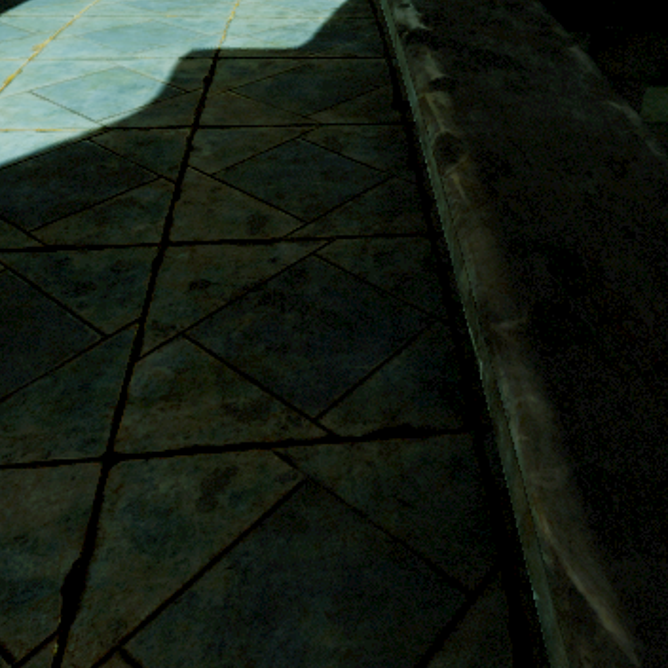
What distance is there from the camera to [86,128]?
103 inches

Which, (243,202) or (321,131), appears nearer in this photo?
(243,202)

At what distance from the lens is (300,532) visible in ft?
4.77

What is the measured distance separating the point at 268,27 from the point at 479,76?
1836 millimetres

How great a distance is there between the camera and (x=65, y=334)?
1849 mm

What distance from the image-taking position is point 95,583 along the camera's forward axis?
1416 mm

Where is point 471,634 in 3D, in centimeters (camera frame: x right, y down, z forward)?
(29, 61, 130)

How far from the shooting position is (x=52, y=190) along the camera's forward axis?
2309 millimetres

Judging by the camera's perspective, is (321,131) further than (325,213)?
Yes

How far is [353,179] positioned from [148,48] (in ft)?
5.62

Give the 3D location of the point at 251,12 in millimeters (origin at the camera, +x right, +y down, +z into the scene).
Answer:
(-526, -2081, 3783)

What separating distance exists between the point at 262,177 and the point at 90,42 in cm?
175

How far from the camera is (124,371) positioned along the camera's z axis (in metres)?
1.76

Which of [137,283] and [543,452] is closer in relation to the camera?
[543,452]

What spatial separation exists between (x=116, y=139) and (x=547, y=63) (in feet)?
5.90

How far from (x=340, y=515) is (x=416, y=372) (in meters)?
0.44

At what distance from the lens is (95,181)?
2344 mm

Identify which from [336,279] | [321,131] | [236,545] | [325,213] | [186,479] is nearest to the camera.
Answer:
[236,545]

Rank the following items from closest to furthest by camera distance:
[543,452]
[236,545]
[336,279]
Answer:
[543,452] < [236,545] < [336,279]

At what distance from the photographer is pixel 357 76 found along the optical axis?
2.95 meters

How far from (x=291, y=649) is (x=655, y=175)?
1.60 metres

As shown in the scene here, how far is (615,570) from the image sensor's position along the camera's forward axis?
1037 millimetres

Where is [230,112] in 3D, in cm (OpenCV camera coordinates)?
(-45, -100, 269)
